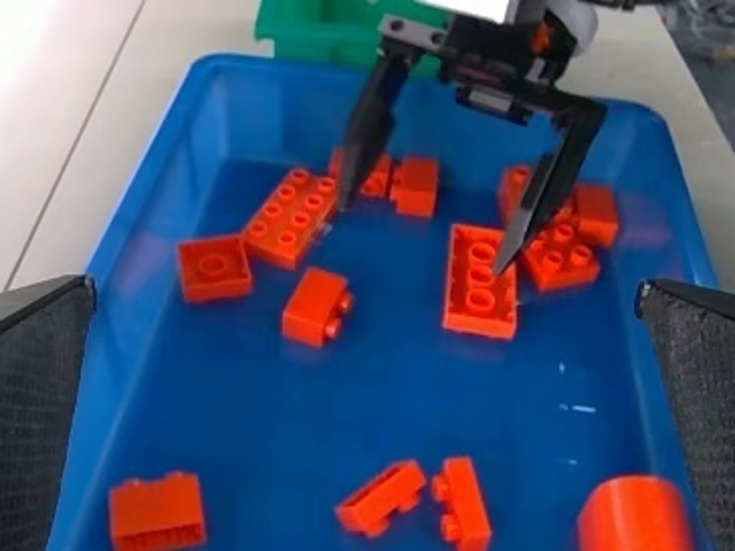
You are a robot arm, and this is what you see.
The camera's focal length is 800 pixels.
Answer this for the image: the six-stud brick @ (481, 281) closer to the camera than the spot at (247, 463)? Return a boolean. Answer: False
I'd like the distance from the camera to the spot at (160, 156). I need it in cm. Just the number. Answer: 32.1
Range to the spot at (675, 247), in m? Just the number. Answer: 0.320
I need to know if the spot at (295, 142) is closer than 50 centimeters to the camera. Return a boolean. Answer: True
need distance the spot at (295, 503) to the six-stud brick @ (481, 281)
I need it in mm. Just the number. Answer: 129
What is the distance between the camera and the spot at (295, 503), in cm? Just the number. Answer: 27.6
